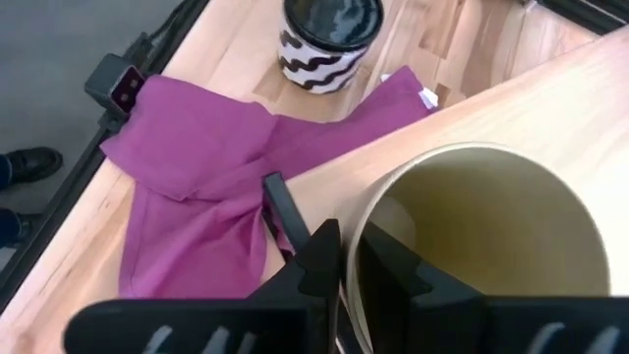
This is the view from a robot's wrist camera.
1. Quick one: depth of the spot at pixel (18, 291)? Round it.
12 inches
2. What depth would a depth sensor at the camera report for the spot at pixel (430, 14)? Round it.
18 inches
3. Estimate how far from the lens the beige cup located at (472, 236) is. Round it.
6 inches
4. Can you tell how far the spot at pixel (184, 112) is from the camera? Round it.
14 inches
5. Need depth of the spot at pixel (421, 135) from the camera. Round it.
10 inches
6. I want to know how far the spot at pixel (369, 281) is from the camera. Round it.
3 inches
